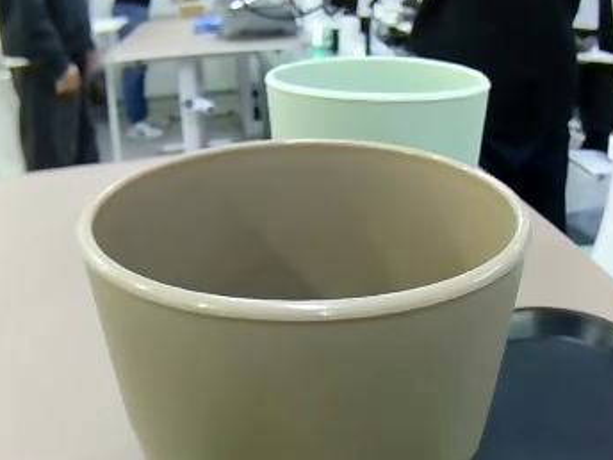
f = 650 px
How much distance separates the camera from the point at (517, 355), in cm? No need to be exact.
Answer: 34 cm.
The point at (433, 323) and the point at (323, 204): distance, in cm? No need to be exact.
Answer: I get 8 cm.
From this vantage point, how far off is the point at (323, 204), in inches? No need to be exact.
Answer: I'd say 6 in.
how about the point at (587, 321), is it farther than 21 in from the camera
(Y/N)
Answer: N
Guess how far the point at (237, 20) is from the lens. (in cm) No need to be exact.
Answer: That's 193 cm.
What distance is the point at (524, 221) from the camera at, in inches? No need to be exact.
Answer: It's about 5 in away.
